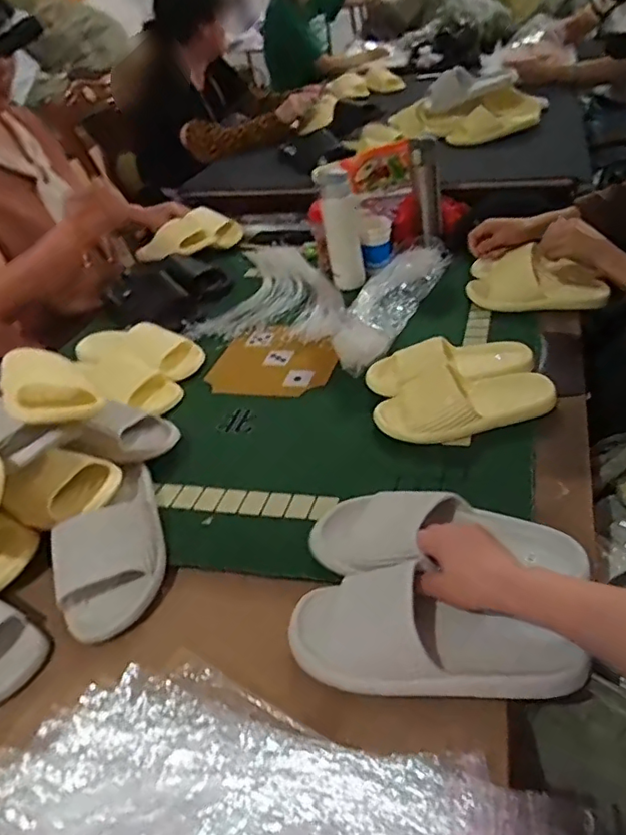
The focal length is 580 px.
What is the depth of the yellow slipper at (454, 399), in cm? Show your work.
Edge pixels: (377, 404), (556, 404)
True span across the view ≈ 24.7 cm
Apparent span = 556 − 377 = 179 px
Depth = focal length × true span / apparent span = 580 × 24.7 / 179 = 80.0 cm
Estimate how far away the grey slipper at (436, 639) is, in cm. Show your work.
Edge pixels: (290, 650), (589, 658)
True span across the view ≈ 27.8 cm
Apparent span = √((589 − 290)² + (658 − 650)²) = 299 px
Depth = focal length × true span / apparent span = 580 × 27.8 / 299 = 53.9 cm
